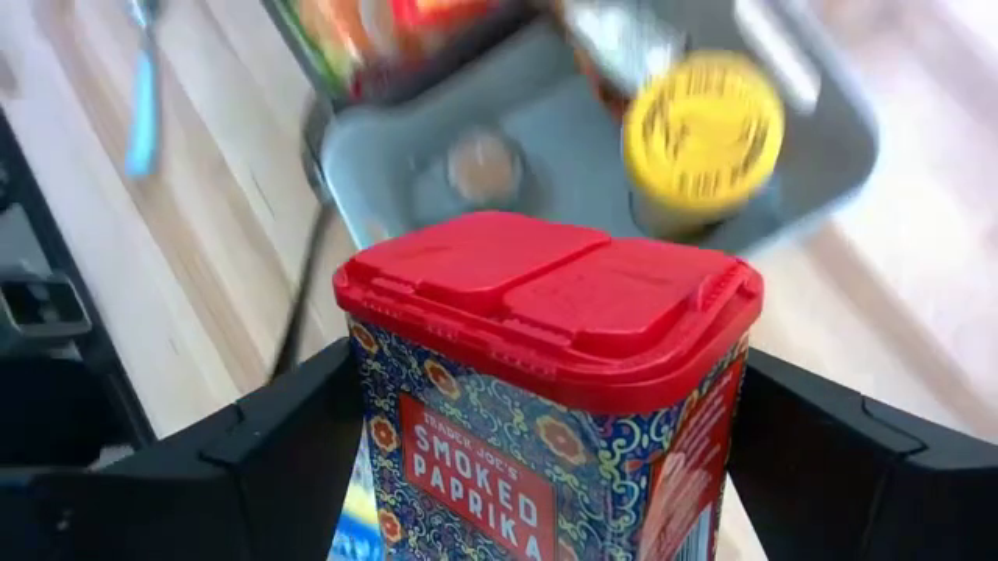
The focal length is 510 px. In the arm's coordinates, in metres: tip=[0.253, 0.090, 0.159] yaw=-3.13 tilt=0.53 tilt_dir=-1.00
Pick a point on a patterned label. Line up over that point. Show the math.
Patterned label: pixel (473, 477)
Going straight down, the gripper lands at: (543, 361)
Offset right in the image: about -0.005 m
Offset up in the image: about -0.017 m
Image right, in the arm's axes = (cos(yaw), sin(yaw)) = (cos(-3.13), sin(-3.13)) = (-1.000, -0.012)
Image up, in the arm's axes = (-sin(yaw), cos(yaw)) = (0.012, -1.000)
Move = offset right * image right + offset up * image up = -0.005 * (-1.000, -0.012) + (-0.017) * (0.012, -1.000) = (0.005, 0.017) m
Goal = tip + move = (0.253, 0.090) + (0.005, 0.017) = (0.258, 0.107) m
Distance to move = sqrt(0.005^2 + 0.017^2) = 0.018 m
Lined up already (within 0.02 m)? 0.018 < 0.02, so yes
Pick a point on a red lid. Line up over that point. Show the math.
Red lid: pixel (598, 318)
Going straight down, the gripper lands at: (543, 361)
Offset right in the image: about 0.016 m
Offset up in the image: about 0.009 m
Image right, in the arm's axes = (cos(yaw), sin(yaw)) = (cos(-3.13), sin(-3.13)) = (-1.000, -0.012)
Image up, in the arm's axes = (-sin(yaw), cos(yaw)) = (0.012, -1.000)
Move = offset right * image right + offset up * image up = 0.016 * (-1.000, -0.012) + 0.009 * (0.012, -1.000) = (-0.016, -0.009) m
Goal = tip + move = (0.253, 0.090) + (-0.016, -0.009) = (0.237, 0.081) m
Distance to move = sqrt((-0.016)^2 + (-0.009)^2) = 0.018 m
Lined up already (within 0.02 m)? 0.018 < 0.02, so yes
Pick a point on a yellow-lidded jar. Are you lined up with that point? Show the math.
Yellow-lidded jar: pixel (705, 116)
Going straight down, the gripper lands at: (543, 361)
Offset right in the image: about 0.041 m
Offset up in the image: about 0.073 m
Image right, in the arm's axes = (cos(yaw), sin(yaw)) = (cos(-3.13), sin(-3.13)) = (-1.000, -0.012)
Image up, in the arm's axes = (-sin(yaw), cos(yaw)) = (0.012, -1.000)
Move = offset right * image right + offset up * image up = 0.041 * (-1.000, -0.012) + 0.073 * (0.012, -1.000) = (-0.040, -0.073) m
Goal = tip + move = (0.253, 0.090) + (-0.040, -0.073) = (0.213, 0.017) m
Distance to move = sqrt((-0.040)^2 + (-0.073)^2) = 0.083 m
Lined up (within 0.02 m)? 0.083 >= 0.02, so no
